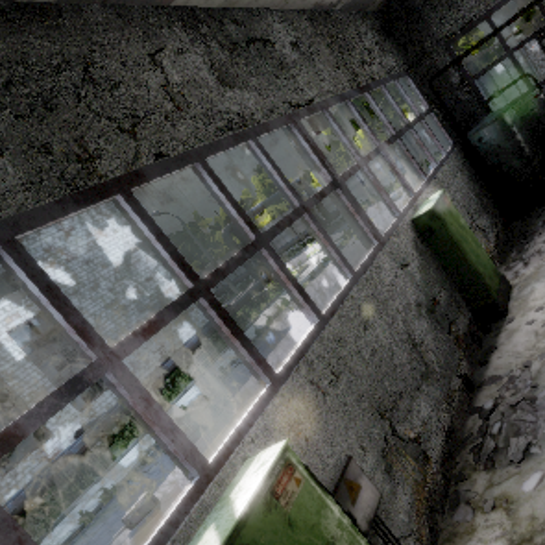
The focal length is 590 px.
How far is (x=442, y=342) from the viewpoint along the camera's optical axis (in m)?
8.99

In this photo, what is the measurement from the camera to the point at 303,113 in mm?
9475

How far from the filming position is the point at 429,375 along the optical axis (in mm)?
8169

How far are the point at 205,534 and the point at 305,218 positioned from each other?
458 cm

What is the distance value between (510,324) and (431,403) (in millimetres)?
3083

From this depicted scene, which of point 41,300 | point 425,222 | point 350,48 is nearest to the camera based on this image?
point 41,300

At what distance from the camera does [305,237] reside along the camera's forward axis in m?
54.5

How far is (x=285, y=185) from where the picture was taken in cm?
797

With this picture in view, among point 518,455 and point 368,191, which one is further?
point 368,191

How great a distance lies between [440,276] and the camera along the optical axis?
10.3 meters

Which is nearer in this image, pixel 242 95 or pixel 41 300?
pixel 41 300

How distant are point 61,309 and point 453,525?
4.74 metres

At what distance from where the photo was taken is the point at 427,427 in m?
7.46

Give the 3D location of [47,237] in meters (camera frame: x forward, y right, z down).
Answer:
(35.74, -11.75, -1.96)

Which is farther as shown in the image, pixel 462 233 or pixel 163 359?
pixel 163 359

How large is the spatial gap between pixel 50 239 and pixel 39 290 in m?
32.7

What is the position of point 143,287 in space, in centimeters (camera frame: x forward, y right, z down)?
(3865, -738, 87)

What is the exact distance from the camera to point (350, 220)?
21.7m

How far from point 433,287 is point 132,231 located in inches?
1284

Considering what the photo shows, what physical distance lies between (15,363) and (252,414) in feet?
92.1

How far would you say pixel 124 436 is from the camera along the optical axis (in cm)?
2637

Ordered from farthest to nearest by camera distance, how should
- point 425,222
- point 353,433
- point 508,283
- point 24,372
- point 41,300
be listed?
1. point 24,372
2. point 508,283
3. point 425,222
4. point 353,433
5. point 41,300

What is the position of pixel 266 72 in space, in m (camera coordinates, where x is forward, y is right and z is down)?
(9.12, -0.01, -3.02)
